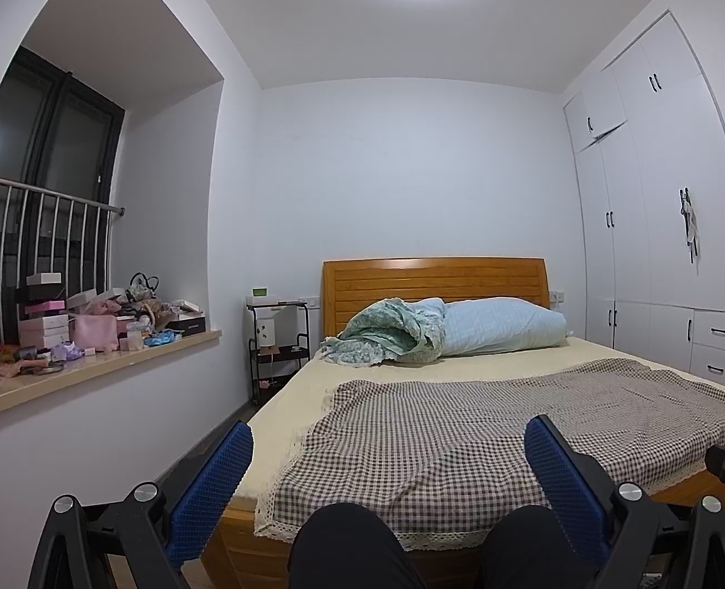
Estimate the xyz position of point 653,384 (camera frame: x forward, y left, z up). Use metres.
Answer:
(0.853, -1.039, -0.300)

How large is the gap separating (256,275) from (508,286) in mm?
1894

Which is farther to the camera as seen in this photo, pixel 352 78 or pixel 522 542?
pixel 352 78

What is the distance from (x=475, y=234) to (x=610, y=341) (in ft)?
4.351

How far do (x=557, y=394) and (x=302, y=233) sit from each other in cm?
206.1

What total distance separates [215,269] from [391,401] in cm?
139.6

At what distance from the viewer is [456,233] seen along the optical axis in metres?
2.485

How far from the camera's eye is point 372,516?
384 millimetres

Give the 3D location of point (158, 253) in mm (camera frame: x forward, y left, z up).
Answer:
(1805, 1249, 276)

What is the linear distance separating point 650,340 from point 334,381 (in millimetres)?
1918

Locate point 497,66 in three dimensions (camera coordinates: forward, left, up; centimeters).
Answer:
(222.7, -106.6, 196.1)

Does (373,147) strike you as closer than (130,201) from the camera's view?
No

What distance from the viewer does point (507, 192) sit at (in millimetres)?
2481

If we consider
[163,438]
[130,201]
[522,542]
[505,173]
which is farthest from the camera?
[505,173]

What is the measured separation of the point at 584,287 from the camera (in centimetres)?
240.0

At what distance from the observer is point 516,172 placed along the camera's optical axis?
248.2 cm

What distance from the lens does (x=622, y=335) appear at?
1862 mm

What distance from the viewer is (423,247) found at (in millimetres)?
2489

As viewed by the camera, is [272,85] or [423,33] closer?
[423,33]

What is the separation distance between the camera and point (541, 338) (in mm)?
1706

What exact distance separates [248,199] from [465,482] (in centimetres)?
241.3

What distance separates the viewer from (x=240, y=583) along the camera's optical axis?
476mm

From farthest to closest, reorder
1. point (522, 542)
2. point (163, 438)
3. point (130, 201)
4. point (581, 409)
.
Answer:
1. point (130, 201)
2. point (163, 438)
3. point (581, 409)
4. point (522, 542)
